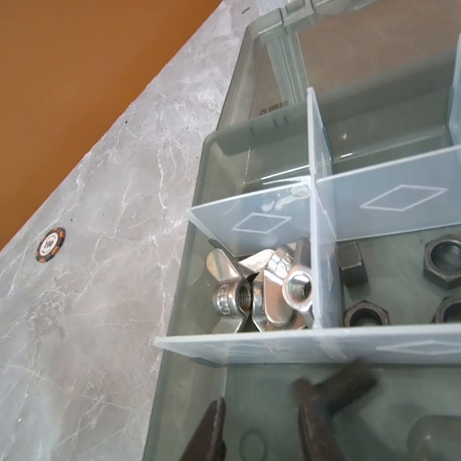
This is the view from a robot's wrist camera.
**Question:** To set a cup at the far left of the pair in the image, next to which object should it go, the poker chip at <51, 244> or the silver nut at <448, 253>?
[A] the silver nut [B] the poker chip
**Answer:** B

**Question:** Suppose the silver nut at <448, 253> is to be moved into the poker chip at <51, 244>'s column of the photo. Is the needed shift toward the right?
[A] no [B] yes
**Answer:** A

